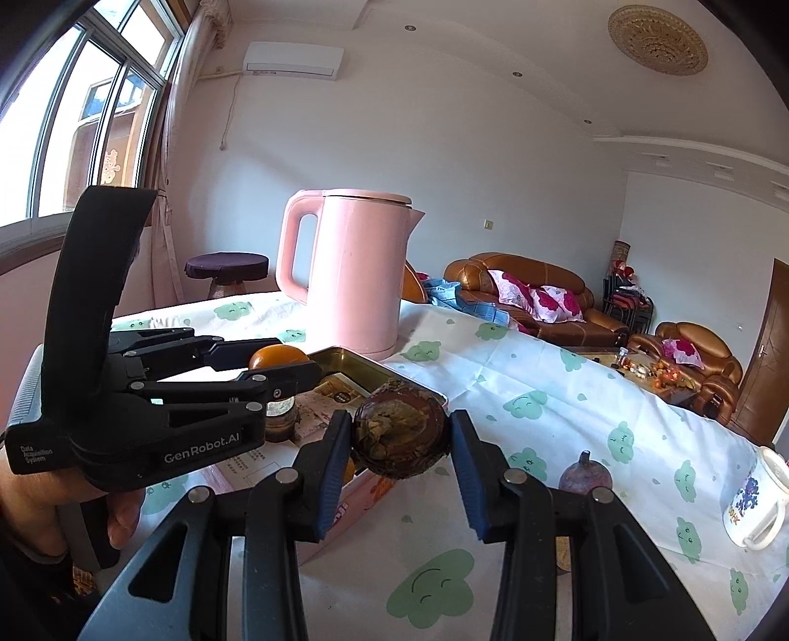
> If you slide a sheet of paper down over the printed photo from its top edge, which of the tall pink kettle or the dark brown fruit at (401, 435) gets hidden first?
the tall pink kettle
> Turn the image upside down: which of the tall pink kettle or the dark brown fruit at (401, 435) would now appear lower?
the tall pink kettle
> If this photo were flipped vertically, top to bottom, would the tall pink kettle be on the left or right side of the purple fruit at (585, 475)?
left
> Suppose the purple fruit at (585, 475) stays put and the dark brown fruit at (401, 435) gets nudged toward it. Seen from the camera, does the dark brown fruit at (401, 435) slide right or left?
right
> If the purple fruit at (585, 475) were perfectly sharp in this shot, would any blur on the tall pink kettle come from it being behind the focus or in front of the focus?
behind the focus
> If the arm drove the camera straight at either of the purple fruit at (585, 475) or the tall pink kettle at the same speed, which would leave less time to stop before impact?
the purple fruit
